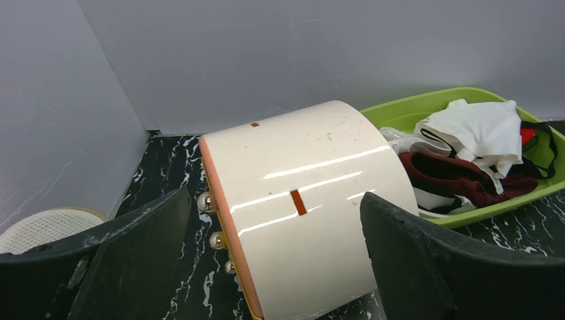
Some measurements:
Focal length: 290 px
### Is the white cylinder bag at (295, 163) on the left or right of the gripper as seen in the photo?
right

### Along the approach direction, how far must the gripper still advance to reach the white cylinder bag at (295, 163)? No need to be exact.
0.08 m

